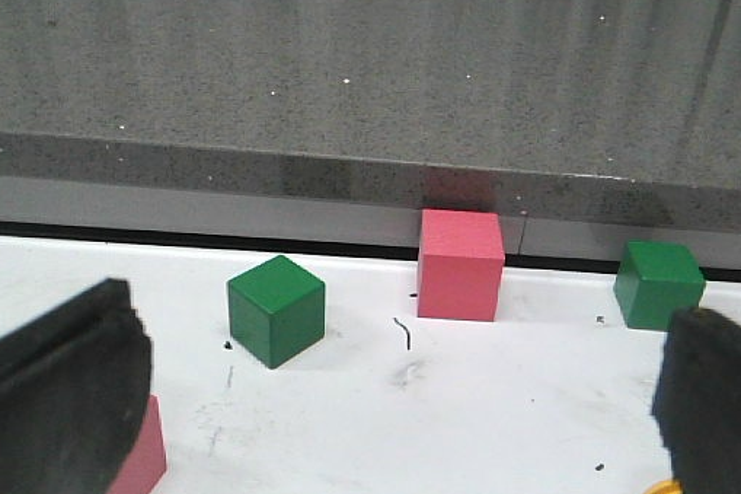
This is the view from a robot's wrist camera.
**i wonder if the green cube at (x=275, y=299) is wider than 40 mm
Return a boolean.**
true

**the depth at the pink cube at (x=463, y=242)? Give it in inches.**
roughly 20.5 in

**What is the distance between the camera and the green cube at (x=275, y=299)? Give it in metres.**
roughly 0.468 m

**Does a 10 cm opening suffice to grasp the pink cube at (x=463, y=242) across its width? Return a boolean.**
true

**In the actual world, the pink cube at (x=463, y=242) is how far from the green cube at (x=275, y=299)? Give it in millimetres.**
roughly 141 mm

